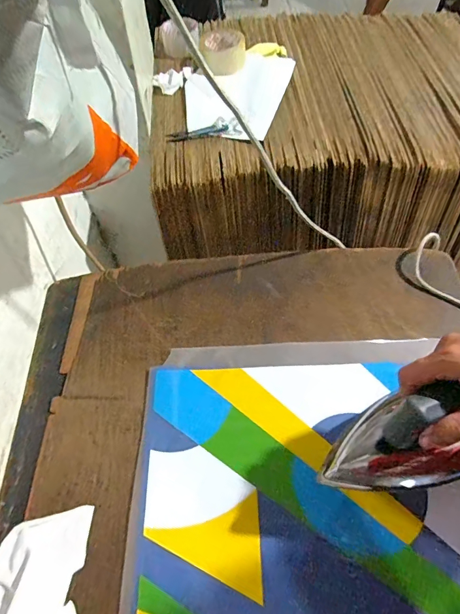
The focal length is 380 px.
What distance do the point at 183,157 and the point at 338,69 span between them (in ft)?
1.498

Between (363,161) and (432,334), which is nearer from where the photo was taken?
(432,334)

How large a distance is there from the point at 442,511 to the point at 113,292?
56.4 centimetres

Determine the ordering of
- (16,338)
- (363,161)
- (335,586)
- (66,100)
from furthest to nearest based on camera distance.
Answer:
(363,161) → (16,338) → (335,586) → (66,100)

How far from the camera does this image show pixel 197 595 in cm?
40.8

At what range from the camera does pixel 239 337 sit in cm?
57.8

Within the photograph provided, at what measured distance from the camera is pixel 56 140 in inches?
9.48

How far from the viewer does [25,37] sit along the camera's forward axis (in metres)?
0.179

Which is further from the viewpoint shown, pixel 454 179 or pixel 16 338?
pixel 454 179

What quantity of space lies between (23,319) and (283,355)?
383 millimetres

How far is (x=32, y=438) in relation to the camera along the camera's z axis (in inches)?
20.20

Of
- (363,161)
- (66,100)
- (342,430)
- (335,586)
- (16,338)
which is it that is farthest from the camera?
(363,161)

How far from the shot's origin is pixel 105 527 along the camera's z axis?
0.450 meters

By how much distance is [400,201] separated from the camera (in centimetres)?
76.9

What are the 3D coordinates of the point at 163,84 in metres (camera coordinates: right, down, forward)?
(-0.144, -0.478, 0.823)

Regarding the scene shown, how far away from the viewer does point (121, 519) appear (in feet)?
1.495

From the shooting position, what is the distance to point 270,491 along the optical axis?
0.461 meters

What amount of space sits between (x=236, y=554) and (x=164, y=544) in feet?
0.267

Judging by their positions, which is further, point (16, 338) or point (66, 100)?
point (16, 338)

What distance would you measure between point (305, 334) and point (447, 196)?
0.448 m

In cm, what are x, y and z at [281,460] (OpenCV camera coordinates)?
(6.4, 19.0, 47.8)

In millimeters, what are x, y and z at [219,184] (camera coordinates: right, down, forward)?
(-20, -225, 706)

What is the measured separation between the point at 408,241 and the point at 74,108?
75.6 cm
